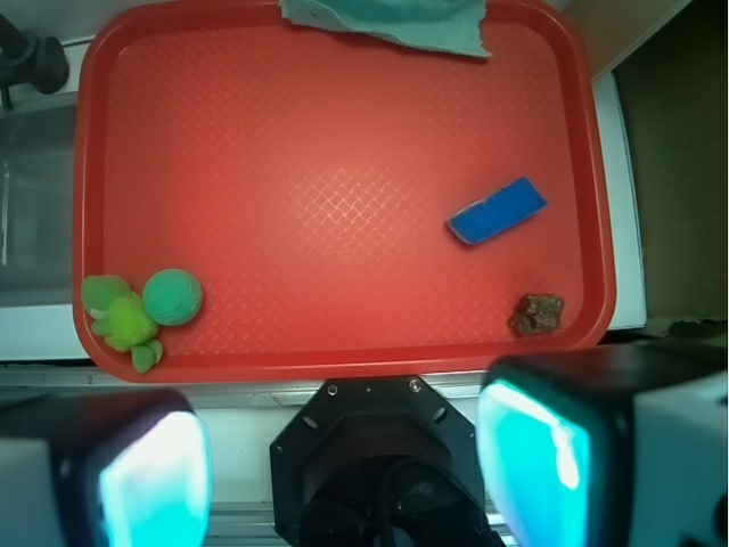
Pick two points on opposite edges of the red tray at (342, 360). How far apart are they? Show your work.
True size ≈ 41.4 cm
Edge pixels: (74, 192), (605, 192)
Size in pixels = 605 - 74 = 531 px
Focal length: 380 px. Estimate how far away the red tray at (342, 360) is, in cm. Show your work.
Depth = focal length * true size / size in pixels = 380 * 41.4 / 531 = 29.6 cm
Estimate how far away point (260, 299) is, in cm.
28.7
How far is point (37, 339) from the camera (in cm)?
30.0
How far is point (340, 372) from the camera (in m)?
0.271
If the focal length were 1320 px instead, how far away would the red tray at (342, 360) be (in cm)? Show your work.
Depth = focal length * true size / size in pixels = 1320 * 41.4 / 531 = 102.9 cm
